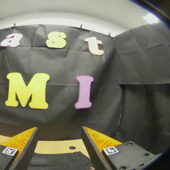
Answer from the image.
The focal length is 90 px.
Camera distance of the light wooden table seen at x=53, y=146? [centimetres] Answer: 46.9 cm
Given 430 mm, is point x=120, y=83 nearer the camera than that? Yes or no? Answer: no
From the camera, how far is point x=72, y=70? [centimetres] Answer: 72.5 cm
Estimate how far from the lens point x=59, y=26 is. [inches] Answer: 30.7 in
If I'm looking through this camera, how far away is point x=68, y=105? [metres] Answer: 0.650 m
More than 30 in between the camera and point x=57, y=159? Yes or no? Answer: no
